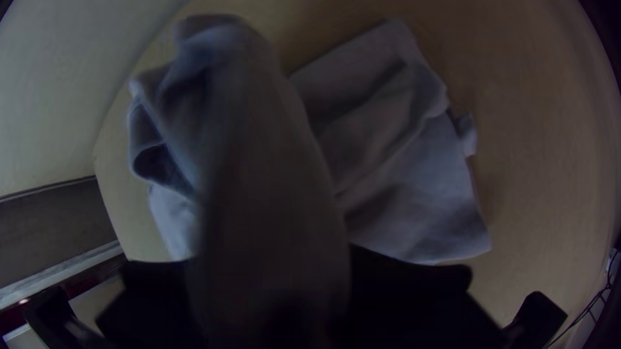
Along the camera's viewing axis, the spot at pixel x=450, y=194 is 5.2 inches out.
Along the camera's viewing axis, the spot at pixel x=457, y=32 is 5.0 inches out.
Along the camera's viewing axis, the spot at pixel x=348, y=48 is 6.2 inches out.
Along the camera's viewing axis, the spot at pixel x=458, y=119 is 5.3 inches out.
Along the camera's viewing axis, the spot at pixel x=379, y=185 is 5.5 inches out.
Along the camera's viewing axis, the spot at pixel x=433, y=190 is 5.3 inches out.
